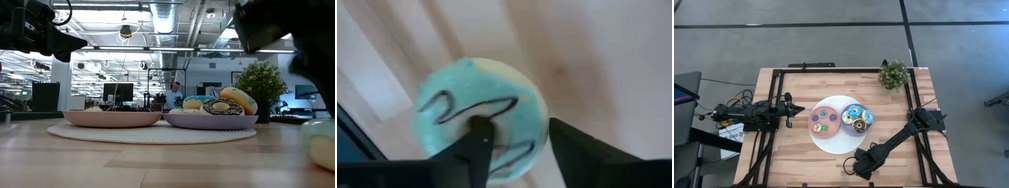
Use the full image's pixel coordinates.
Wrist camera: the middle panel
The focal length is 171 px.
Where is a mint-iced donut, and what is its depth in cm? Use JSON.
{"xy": [479, 96], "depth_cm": 8.3}
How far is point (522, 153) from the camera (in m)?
0.090
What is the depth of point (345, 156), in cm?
14.2
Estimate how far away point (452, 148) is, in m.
0.067
